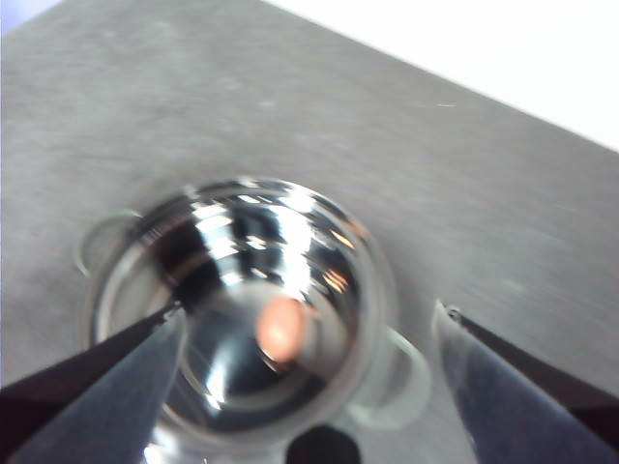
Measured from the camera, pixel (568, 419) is 7.6 cm away.
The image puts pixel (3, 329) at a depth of 44.8 cm.
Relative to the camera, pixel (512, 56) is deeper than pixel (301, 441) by 24.1 cm.
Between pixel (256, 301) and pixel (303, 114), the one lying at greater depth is pixel (303, 114).
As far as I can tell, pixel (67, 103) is 60.8 cm from the camera.
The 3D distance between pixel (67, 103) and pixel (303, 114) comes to 32.7 cm.
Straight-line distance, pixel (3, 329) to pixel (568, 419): 52.6 cm.
